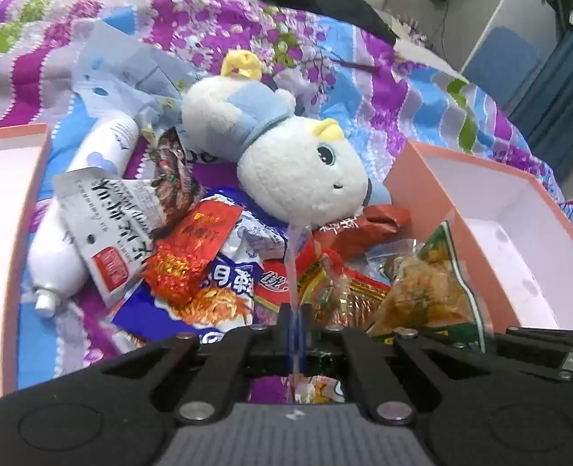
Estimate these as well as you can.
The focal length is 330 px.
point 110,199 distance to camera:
263 mm.
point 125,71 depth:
345 mm.
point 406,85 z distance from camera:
591 mm.
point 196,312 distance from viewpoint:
252 mm.
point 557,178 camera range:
1779 mm.
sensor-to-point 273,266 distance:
325 mm.
